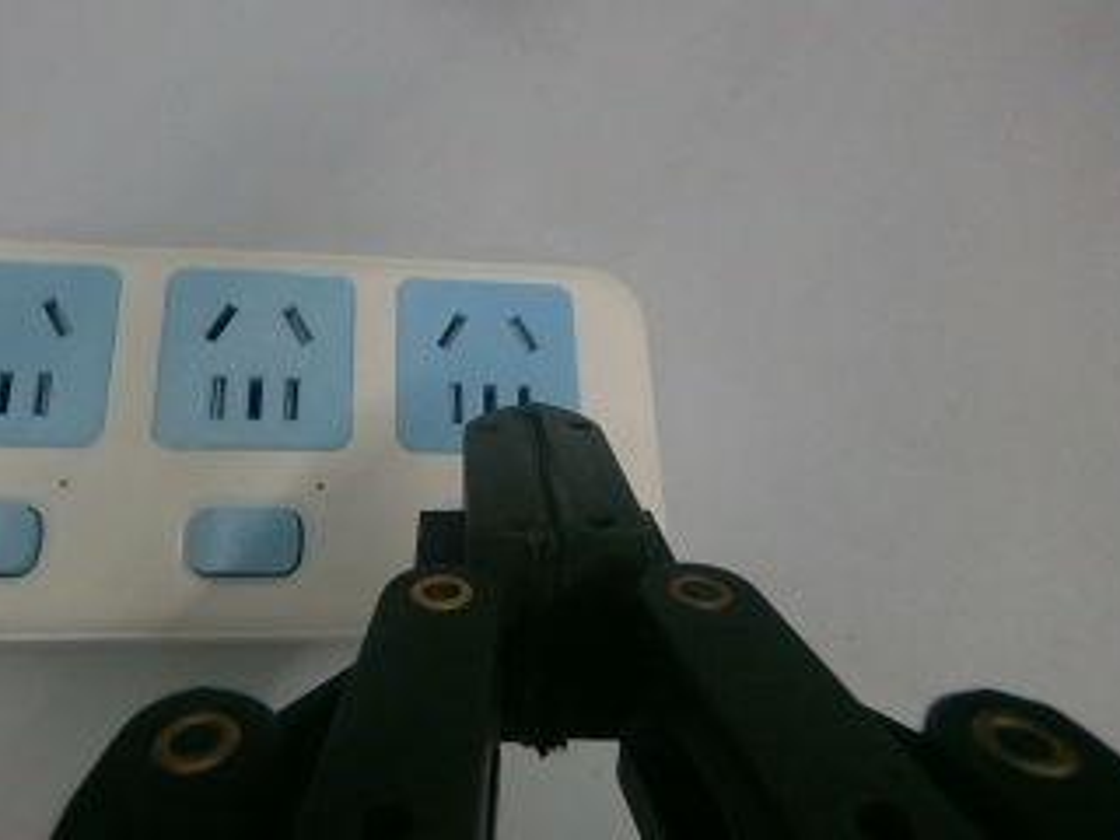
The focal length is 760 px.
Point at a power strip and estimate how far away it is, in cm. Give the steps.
Position in the image: (64, 442)
Edges: (187, 250), (187, 635)
Size in pixels = 635 - 250 = 385 px
Actual size ≈ 6.9 cm
Distance from the camera = focal length · actual size / size in pixels = 760 · 6.9 / 385 = 13.6 cm
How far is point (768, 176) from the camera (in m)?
0.202
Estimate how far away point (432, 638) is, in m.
0.066
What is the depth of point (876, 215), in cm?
20.3
